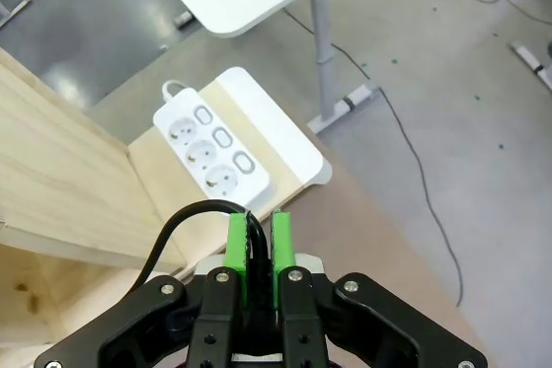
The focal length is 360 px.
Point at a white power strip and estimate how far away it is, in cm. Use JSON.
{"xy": [223, 168], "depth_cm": 39.7}
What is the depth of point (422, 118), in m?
1.37
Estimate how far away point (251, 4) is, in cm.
62.9
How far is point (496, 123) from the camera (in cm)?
128.2
